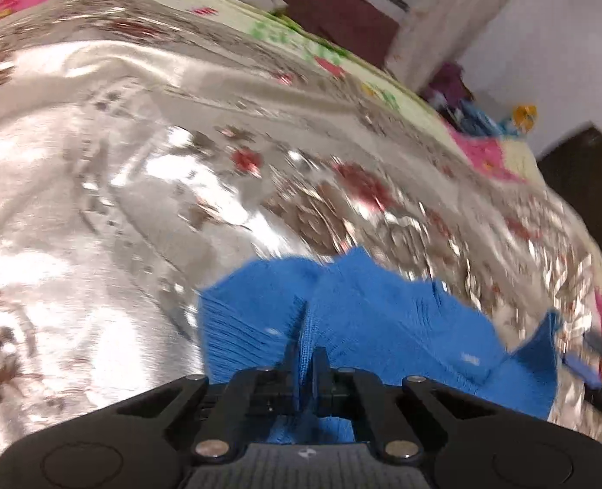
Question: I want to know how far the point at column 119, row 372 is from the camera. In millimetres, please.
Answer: Approximately 133mm.

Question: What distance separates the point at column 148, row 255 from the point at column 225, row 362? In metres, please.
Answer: Looks like 0.083m.

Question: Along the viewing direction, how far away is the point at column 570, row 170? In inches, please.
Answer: It's about 40.0in away.

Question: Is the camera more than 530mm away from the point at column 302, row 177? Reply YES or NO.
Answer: NO

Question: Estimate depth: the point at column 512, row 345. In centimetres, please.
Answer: Approximately 35.8cm.

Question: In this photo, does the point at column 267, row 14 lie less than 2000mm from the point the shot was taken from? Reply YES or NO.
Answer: YES

